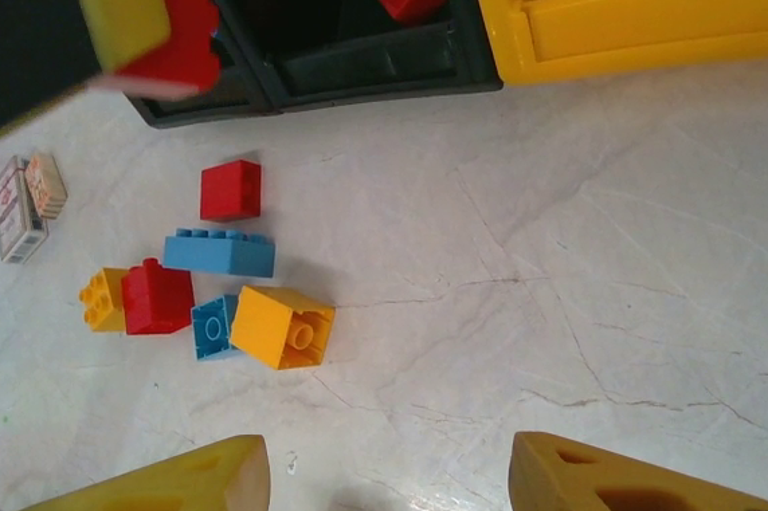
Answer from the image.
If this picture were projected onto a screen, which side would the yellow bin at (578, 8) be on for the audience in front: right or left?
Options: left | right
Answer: right
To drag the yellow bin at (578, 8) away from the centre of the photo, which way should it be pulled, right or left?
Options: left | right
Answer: right
